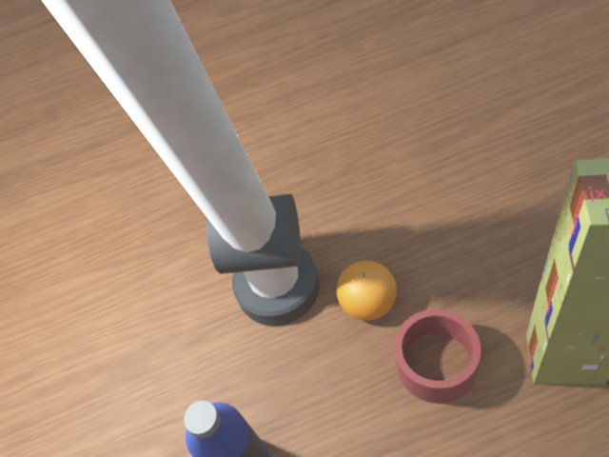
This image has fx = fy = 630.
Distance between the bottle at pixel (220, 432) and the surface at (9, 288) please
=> 18.5 inches.
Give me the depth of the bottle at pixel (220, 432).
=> 22.8 inches.
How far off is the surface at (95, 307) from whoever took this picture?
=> 33.2 inches.
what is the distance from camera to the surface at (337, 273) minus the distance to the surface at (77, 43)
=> 17.2 inches.
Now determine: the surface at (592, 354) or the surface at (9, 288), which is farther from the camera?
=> The surface at (9, 288).
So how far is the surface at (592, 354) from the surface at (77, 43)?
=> 21.1 inches.
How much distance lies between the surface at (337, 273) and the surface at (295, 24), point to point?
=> 20.6 inches.
